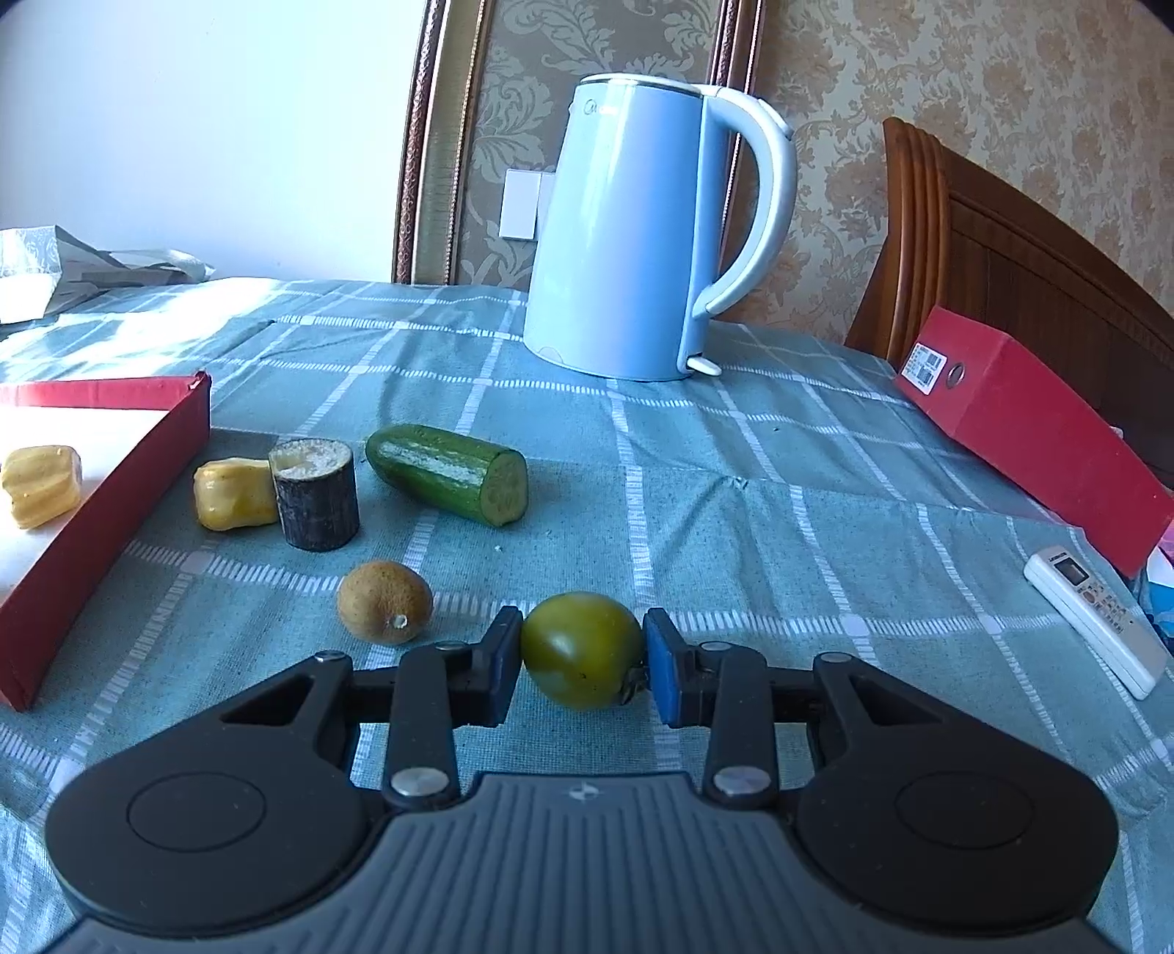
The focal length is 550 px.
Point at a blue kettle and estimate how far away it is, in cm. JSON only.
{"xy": [625, 286], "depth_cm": 37.5}
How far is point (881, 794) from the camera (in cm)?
4.9
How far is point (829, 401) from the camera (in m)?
0.440
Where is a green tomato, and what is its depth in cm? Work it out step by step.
Position in the image: (580, 641)
Endpoints: (550, 698), (607, 597)
Span in the image = sqrt((607 - 550)**2 + (698 - 597)**2) = 116 px
Physical span ~ 2.8 cm
Depth = focal length * physical span / span in the image = 550 * 2.8 / 116 = 13.3 cm
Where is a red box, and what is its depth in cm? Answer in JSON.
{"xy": [984, 389], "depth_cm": 32.7}
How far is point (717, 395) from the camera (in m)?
0.409
